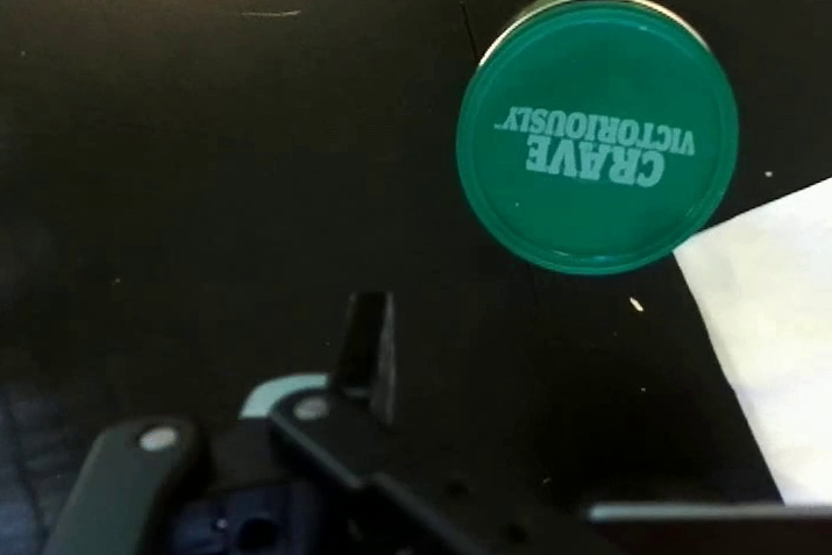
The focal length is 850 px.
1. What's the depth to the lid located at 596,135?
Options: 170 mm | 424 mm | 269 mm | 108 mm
269 mm
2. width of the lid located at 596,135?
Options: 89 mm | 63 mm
89 mm
